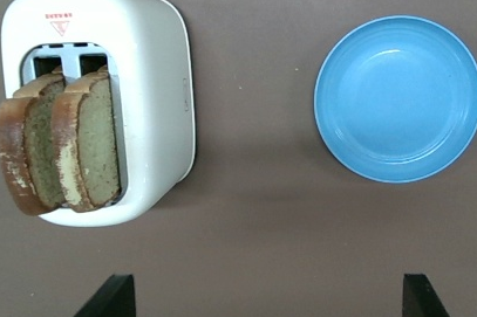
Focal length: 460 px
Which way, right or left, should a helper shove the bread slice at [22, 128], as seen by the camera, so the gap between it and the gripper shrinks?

right

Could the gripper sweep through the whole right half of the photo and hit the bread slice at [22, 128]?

no

